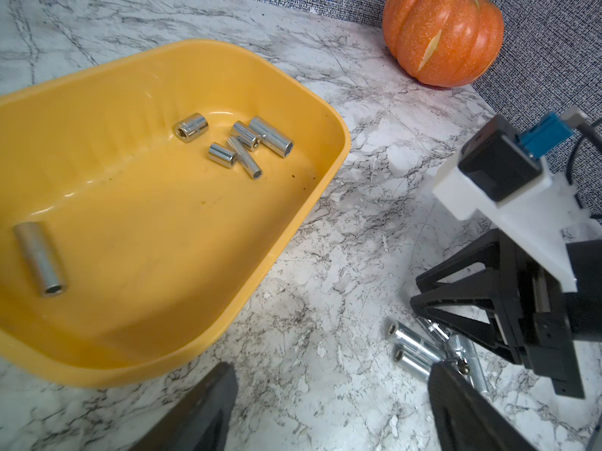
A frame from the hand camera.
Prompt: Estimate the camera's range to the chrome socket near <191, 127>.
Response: 22.0 centimeters.

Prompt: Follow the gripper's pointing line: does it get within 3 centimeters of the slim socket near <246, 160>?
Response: No.

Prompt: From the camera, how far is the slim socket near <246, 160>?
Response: 22.6 centimeters.

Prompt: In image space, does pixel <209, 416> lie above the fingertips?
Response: No.

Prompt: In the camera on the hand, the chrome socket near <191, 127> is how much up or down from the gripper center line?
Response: Up 6.2 centimeters.

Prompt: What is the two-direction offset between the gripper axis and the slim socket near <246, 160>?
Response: Left 7.3 centimeters, then up 3.7 centimeters.

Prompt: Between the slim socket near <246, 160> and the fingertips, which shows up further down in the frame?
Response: The fingertips.

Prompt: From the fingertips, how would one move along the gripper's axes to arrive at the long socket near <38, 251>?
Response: Left 16.4 centimeters, then up 1.3 centimeters, then forward 6.0 centimeters.

